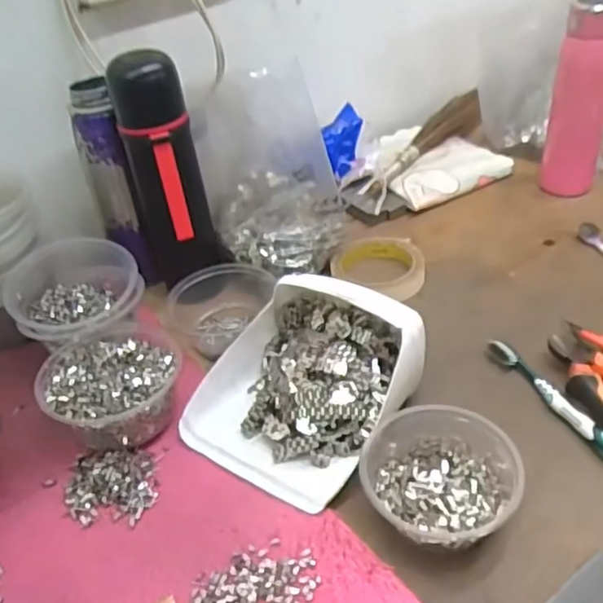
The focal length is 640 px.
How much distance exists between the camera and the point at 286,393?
0.51 m

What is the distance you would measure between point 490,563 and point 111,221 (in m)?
0.48

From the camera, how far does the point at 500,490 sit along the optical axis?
1.441 ft

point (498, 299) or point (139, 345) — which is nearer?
point (139, 345)

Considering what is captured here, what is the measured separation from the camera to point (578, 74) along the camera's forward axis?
2.268 feet

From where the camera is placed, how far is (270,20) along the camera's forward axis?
2.457ft

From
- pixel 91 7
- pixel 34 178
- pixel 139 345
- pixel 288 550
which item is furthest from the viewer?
pixel 34 178

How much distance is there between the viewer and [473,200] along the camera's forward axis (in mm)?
780

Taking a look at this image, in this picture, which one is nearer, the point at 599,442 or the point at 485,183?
the point at 599,442

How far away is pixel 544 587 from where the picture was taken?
16.41 inches

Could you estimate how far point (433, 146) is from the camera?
2.810ft

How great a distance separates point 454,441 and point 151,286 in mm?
363

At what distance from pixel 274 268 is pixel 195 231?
0.09m

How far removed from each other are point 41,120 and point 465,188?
1.657 ft

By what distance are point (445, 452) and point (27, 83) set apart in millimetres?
576

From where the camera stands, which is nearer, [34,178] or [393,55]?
[34,178]

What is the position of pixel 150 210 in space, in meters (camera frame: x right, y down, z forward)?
(-0.148, -0.089, 0.622)

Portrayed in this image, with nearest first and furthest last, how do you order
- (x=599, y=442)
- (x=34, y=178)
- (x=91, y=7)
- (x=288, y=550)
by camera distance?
(x=288, y=550) → (x=599, y=442) → (x=91, y=7) → (x=34, y=178)

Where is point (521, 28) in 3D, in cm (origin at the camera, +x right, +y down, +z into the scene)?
(27.5, -34.1, 79.7)

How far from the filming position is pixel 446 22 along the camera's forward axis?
35.93 inches

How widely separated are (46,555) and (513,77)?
29.88 inches

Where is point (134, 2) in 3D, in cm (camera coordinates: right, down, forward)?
(-17.1, -30.7, 65.4)

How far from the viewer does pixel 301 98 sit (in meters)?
0.60
